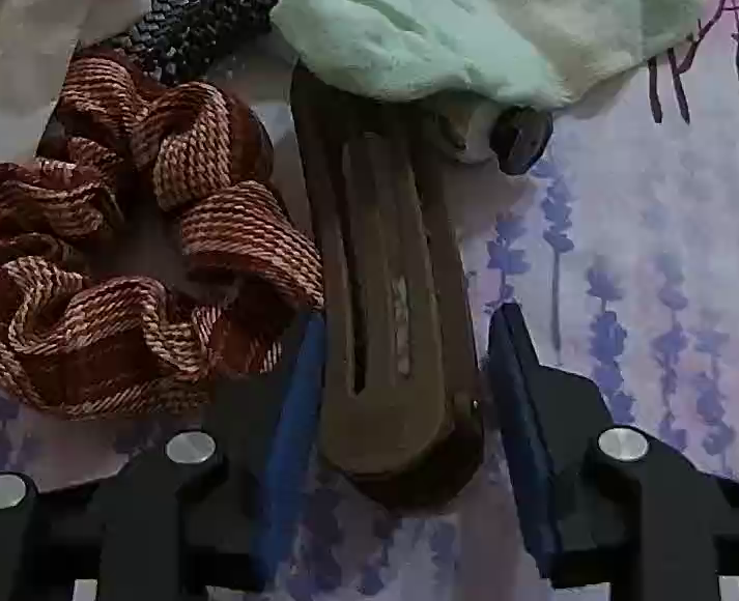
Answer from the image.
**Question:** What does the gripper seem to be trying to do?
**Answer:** Pick up a brown hair clip

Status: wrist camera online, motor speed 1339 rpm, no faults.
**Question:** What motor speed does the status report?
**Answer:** The motor speed is 1339 rpm.

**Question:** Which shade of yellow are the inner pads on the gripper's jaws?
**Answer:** They're blue, not yellow.

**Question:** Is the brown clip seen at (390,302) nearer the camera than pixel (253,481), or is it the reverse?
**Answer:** pixel (253,481)

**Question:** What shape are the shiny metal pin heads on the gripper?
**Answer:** Round

